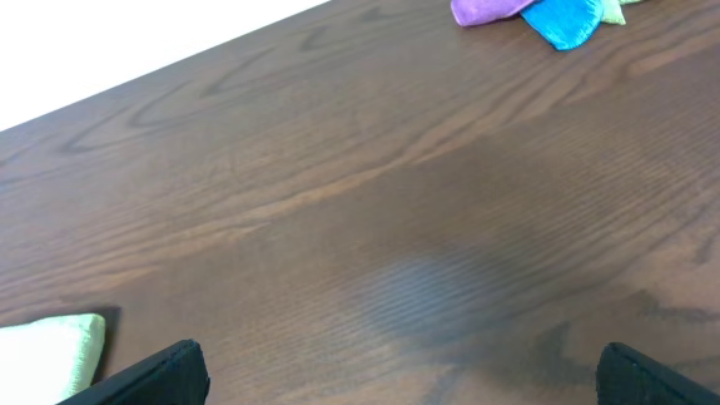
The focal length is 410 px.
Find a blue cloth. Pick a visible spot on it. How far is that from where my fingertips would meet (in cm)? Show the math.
Where the fingertips would meet: pixel (394, 373), depth ≈ 9.5 cm
Blue cloth: pixel (565, 19), depth ≈ 42.5 cm
Ahead = object depth - fingertip depth = 42.5 - 9.5 = 33.0 cm
Right of the fingertips ≈ 17.9 cm
Down from the fingertips ≈ -25.0 cm
Straight-line distance = √(ahead² + right² + down²) = √(33.0² + 17.9² + (-25.0)²) = 45.1 cm
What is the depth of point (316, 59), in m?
0.507
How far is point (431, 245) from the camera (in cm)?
32.7
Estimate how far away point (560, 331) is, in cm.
27.1
